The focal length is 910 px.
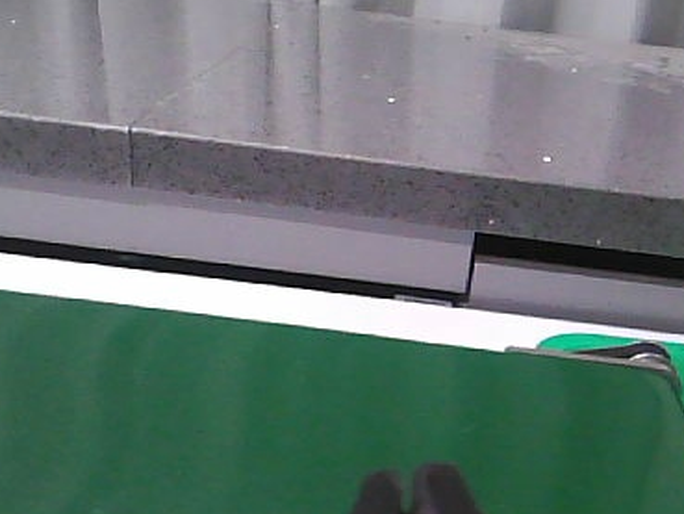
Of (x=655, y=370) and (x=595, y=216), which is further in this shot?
(x=595, y=216)

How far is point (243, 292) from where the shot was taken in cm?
58.8

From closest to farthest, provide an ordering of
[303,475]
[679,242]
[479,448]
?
[303,475] < [479,448] < [679,242]

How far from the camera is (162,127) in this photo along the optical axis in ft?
1.881

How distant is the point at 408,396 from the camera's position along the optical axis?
35.9cm

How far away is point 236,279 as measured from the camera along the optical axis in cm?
61.3

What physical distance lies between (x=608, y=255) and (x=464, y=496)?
0.502 meters

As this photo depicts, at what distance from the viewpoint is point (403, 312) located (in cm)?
58.0

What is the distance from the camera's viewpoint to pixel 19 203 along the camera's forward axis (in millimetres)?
601

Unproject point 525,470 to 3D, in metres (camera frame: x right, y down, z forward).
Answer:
(0.065, 0.076, 0.319)

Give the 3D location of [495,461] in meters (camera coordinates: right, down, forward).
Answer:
(0.055, 0.073, 0.323)

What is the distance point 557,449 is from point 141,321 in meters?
0.184

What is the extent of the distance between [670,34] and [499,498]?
953 millimetres

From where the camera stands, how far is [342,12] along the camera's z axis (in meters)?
1.043

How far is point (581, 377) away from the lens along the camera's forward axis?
38.2 centimetres

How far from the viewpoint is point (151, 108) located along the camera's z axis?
1.999 feet

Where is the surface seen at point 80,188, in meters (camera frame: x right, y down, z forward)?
(-0.163, -0.043, 0.592)

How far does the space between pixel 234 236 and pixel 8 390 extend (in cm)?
26.6

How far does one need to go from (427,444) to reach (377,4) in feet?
2.854

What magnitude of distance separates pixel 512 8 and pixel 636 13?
148mm

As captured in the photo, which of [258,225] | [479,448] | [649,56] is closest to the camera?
[479,448]

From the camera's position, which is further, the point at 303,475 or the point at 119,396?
the point at 119,396
